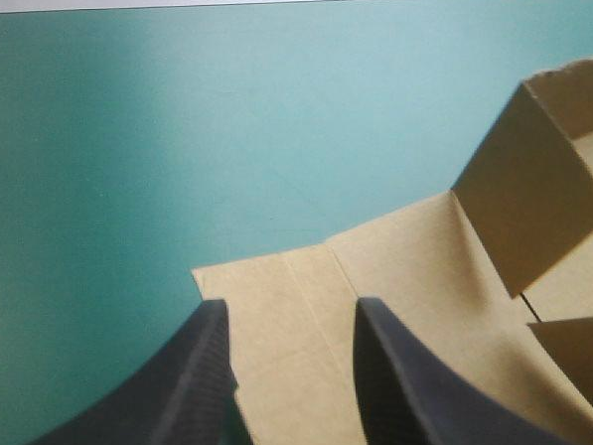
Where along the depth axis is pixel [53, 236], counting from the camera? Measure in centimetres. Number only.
31.9
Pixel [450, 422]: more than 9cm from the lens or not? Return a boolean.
false
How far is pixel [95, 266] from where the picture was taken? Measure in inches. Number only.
12.1
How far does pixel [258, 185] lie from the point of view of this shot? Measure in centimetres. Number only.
35.6
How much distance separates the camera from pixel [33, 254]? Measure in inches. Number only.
12.2
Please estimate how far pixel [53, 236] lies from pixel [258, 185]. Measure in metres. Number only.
0.140
